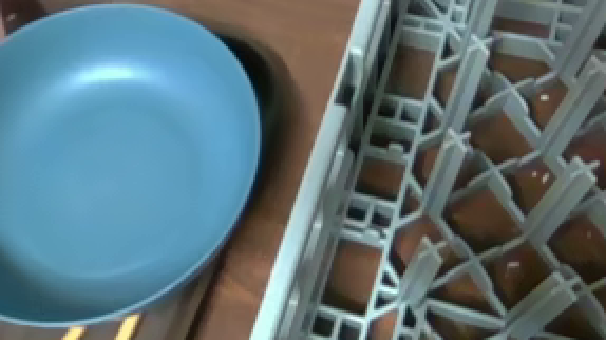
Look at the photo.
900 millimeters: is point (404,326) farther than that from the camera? No.
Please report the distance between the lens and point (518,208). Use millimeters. ~389 millimeters.
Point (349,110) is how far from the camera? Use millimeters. ~331 millimeters.
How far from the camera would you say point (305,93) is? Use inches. ~17.3 inches.
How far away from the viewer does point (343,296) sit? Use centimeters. ~37.4 centimeters.
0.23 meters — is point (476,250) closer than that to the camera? No.
